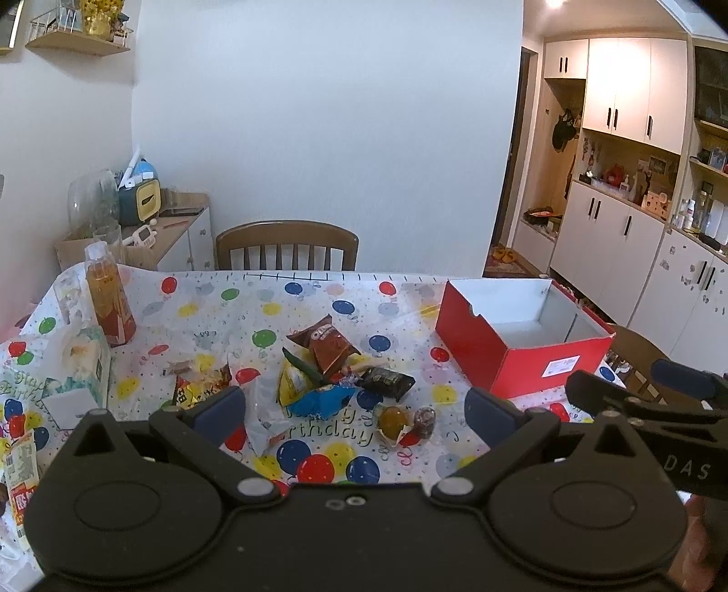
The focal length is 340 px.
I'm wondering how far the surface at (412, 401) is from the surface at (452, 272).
120.1 centimeters
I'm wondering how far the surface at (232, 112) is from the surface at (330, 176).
46.6 centimeters
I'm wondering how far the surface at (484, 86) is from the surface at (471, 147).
28.6 centimeters
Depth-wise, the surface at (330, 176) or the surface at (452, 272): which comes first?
The surface at (330, 176)
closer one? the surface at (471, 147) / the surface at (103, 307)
The surface at (103, 307)
